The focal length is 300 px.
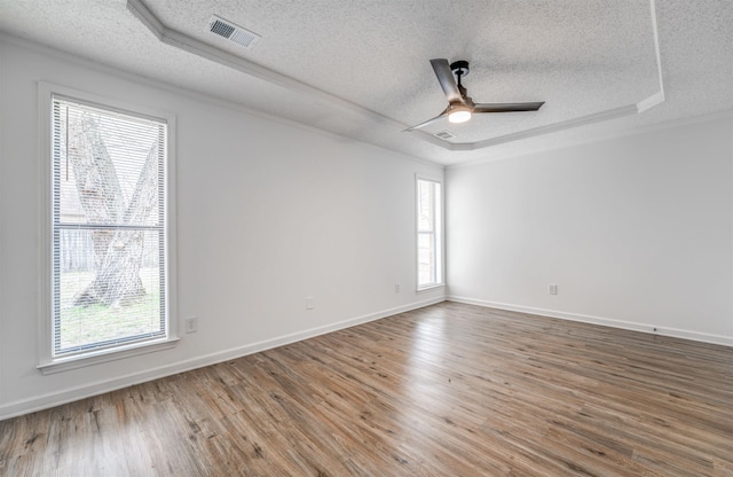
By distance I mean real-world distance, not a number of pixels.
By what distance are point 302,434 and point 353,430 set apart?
1.03 feet

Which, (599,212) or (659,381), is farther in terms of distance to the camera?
(599,212)

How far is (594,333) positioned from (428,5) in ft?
13.4

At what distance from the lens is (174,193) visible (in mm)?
2738

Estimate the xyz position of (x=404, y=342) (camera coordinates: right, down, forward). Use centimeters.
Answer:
(44, 120, 351)

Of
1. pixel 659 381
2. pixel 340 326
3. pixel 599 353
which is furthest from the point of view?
pixel 340 326

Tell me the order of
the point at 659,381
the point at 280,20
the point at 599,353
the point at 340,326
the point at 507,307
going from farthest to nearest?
the point at 507,307, the point at 340,326, the point at 599,353, the point at 659,381, the point at 280,20

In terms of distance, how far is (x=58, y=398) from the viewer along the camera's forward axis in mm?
2207

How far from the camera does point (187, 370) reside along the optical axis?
2.78 m

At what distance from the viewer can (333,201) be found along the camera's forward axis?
401 centimetres

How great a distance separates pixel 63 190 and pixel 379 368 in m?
2.91

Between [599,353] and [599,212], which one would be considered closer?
[599,353]

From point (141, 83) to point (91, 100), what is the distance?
0.40 m

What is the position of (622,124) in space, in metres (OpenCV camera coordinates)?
(3.12, -1.39, 3.70)

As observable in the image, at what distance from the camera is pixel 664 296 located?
371 cm

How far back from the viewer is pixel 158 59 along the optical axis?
2334mm

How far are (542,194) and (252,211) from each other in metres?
4.21

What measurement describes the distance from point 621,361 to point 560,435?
1669 mm

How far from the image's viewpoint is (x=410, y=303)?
16.7ft

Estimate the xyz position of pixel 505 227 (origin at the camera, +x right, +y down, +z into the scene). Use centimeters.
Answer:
(233, -18, 507)

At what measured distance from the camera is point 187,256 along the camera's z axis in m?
2.81

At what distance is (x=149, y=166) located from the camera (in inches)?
104

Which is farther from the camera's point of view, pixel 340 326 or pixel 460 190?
pixel 460 190
